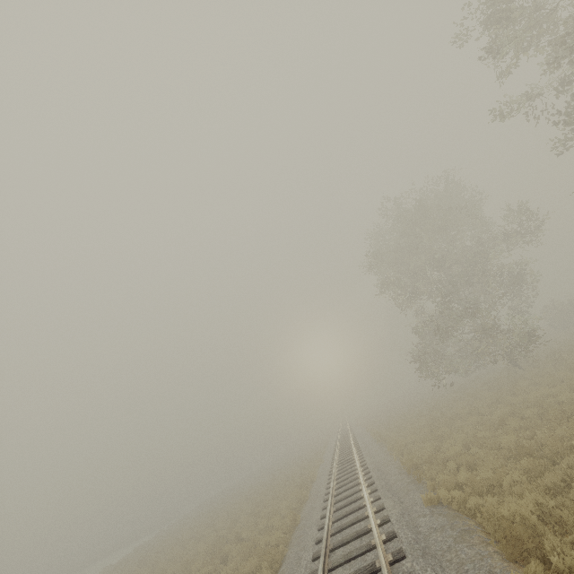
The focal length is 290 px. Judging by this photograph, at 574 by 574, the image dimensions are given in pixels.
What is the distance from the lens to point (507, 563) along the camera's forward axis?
5.09 meters

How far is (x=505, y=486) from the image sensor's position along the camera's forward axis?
7375mm

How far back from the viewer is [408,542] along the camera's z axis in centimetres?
675

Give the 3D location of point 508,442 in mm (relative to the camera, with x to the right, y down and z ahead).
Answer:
(7728, 5418, 9992)

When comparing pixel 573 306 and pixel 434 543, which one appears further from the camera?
pixel 573 306

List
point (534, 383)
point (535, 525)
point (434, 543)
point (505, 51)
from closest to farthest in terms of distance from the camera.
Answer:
point (535, 525) < point (434, 543) < point (505, 51) < point (534, 383)

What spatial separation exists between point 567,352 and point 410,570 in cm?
1979

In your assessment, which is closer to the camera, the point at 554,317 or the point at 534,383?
the point at 534,383

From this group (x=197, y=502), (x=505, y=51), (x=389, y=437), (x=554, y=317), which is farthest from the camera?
(x=197, y=502)

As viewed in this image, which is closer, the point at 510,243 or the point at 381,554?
the point at 381,554

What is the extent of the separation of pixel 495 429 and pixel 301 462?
2429 cm

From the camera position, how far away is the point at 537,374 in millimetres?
16797

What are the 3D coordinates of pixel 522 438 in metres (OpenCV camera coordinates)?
(8.45, 5.43, 10.30)

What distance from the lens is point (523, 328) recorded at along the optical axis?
732 inches

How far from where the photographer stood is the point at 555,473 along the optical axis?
7.11 meters

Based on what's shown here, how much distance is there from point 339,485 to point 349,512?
457cm

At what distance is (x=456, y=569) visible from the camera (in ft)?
17.8

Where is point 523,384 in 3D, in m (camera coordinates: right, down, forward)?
(13.69, 5.64, 16.62)

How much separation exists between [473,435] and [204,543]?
16870 millimetres

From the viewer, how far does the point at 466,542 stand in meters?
6.05

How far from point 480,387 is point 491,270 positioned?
1013 cm

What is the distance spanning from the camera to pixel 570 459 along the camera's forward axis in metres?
7.41
